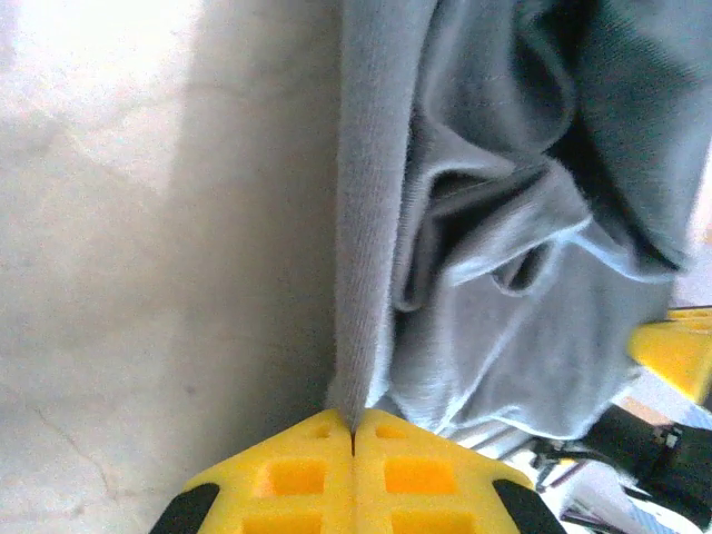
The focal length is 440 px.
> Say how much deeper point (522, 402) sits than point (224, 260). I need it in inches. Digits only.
4.7
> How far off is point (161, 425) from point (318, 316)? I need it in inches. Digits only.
2.0
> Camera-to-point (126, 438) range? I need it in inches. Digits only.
4.0
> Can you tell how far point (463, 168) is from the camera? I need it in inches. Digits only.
4.3
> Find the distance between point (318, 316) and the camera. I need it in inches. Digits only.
5.1
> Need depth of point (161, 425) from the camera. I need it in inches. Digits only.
4.2
